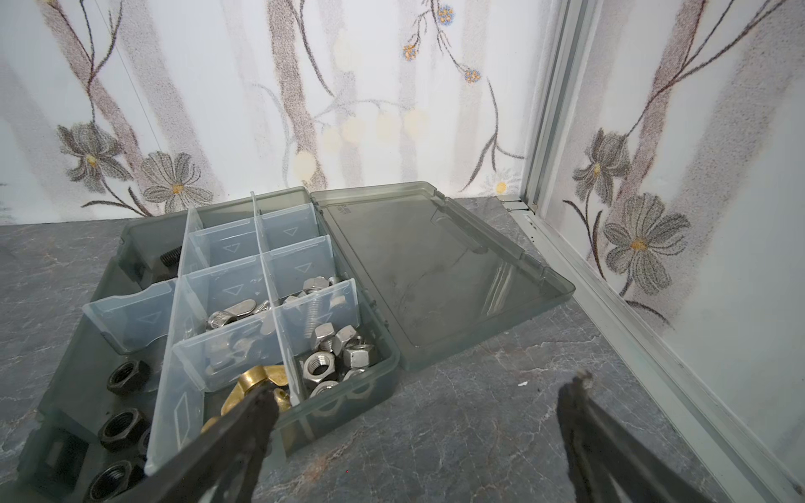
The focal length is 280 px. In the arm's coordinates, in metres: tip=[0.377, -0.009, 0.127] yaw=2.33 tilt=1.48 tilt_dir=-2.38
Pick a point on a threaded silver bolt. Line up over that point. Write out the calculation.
Threaded silver bolt: at (311, 311)
Going straight down, the gripper lands: below the image
Offset right in the image ≈ -0.079 m
Offset up in the image ≈ 0.110 m
Image right, in the arm's axes = (cos(yaw), sin(yaw)) = (cos(2.33), sin(2.33)) = (-0.688, 0.725)
Image up, in the arm's axes = (-sin(yaw), cos(yaw)) = (-0.725, -0.688)
Move = offset right × image right + offset up × image up = -0.079 × (-0.688, 0.725) + 0.110 × (-0.725, -0.688) = (-0.025, -0.133) m
Goal = tip + move = (0.377, -0.009) + (-0.025, -0.133) = (0.352, -0.142) m
Length of the move = √((-0.025)² + (-0.133)²) = 0.135 m
Lined up already (within 0.02 m)? 0.135 ≥ 0.02, so no
